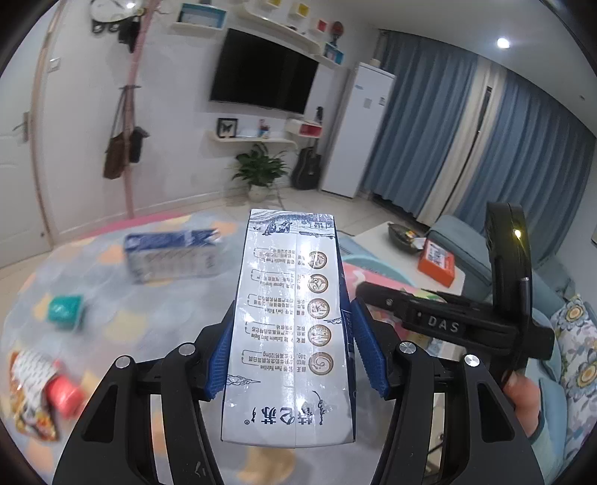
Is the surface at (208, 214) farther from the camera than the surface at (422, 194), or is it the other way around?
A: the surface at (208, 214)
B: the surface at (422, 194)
B
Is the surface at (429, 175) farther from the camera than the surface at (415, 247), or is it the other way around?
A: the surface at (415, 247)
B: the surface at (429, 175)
B
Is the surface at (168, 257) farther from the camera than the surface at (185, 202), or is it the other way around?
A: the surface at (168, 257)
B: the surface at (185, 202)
B
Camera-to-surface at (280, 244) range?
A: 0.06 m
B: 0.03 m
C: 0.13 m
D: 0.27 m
C
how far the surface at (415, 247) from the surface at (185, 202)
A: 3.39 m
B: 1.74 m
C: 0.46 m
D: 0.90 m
B
